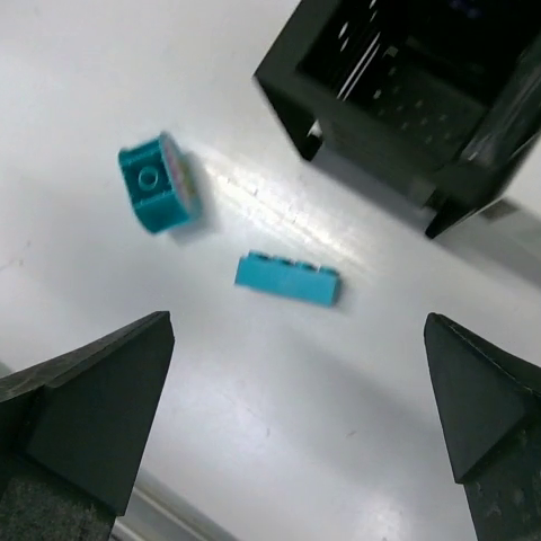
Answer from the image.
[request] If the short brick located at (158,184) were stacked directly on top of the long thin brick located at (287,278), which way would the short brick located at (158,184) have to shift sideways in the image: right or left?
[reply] right
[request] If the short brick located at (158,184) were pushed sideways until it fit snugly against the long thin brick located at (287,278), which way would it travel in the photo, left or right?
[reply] right
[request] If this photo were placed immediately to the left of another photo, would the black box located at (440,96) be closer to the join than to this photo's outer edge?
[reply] yes
